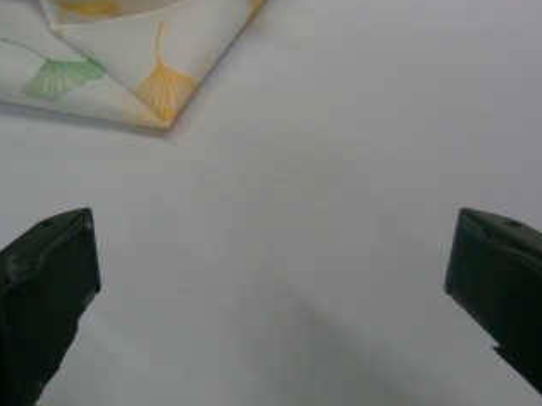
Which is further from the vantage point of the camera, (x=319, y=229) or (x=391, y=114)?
(x=391, y=114)

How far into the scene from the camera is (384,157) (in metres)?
0.187

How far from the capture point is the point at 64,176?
0.170 meters

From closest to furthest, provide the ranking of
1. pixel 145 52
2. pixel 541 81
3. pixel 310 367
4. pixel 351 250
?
pixel 310 367 → pixel 351 250 → pixel 145 52 → pixel 541 81

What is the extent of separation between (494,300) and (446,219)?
0.312 feet

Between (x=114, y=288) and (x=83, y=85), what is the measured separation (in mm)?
113

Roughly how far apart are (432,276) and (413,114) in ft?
0.294

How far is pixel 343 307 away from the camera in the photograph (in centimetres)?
14.8

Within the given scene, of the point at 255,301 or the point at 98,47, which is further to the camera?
the point at 98,47

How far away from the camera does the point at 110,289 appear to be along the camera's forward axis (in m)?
0.145

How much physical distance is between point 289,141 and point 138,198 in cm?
7.8

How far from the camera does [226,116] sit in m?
0.194

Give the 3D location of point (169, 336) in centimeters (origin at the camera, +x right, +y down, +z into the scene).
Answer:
(-3.8, 5.0, 13.8)

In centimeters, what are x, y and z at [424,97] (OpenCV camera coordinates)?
(8.3, -5.8, 21.0)

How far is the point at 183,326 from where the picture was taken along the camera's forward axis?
14.0cm

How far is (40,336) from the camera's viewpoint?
6.5cm

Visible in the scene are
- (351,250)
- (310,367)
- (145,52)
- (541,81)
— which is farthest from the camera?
(541,81)

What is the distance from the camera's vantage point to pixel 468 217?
89 millimetres

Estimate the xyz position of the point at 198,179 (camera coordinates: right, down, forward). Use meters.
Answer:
(-0.034, -0.011, 0.173)

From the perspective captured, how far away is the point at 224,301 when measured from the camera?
14.6 centimetres

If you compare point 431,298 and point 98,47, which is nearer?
point 431,298

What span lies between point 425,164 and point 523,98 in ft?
0.254

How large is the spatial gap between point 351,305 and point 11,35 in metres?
0.235
